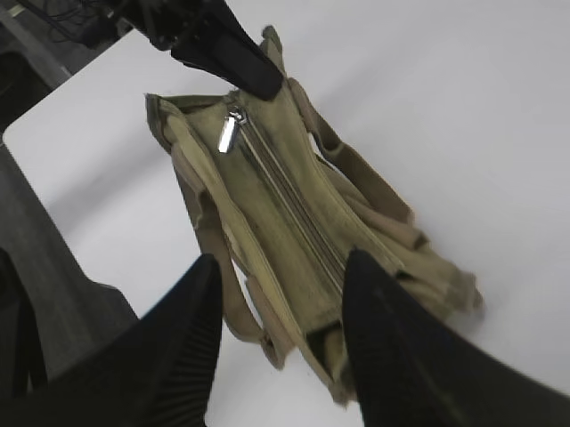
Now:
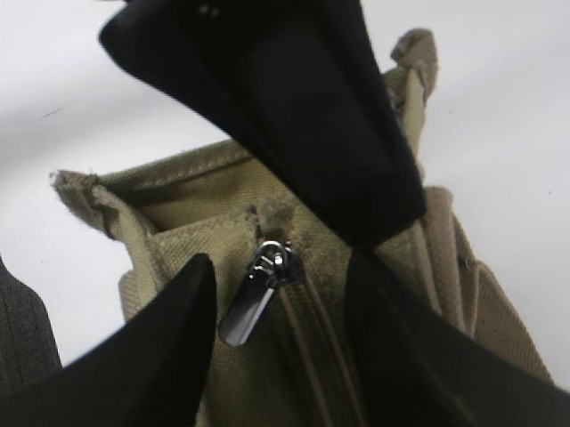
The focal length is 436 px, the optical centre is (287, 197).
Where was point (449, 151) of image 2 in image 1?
[357, 130]
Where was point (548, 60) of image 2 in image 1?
[402, 64]
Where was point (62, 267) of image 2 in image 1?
[138, 272]
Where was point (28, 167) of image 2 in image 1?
[103, 225]
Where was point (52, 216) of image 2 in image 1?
[125, 247]
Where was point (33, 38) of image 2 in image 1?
[89, 154]
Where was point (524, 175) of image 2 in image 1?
[403, 128]
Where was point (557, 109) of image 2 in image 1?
[414, 88]
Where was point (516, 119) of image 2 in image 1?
[391, 101]
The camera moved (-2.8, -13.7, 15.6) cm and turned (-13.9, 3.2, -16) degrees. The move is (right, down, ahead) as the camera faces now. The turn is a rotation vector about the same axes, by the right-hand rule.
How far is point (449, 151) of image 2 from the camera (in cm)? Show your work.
Match in image 1: (357, 130)
Lens distortion: small
With the camera's turn undone = (357, 130) rotated by (13.9, -3.2, 16) degrees = (368, 38)
Shift in y = 38 - 151 = -113 px
Pixels from centre = 38 - 197 = -159 px
Depth = (focal length * move down - pixels from centre * move ahead) / shift = (436 * (-13.7) - (-159) * 15.6) / (-113) = (-5973.2 - (-2480.4)) / (-113) = -3492.8 / (-113) = 30.9 cm
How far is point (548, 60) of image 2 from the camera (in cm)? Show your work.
Match in image 1: (402, 64)
Lens distortion: small
With the camera's turn undone = (402, 64) rotated by (13.9, -3.2, 16) degrees = (437, -20)
Shift in x = 437 - 548 = -111 px
Pixels from centre = 437 - 287 = 150 px
Depth = (focal length * move right - pixels from centre * move ahead) / shift = (436 * (-2.8) - 150 * 15.6) / (-111) = (-1220.8 - 2340) / (-111) = -3560.8 / (-111) = 32.1 cm
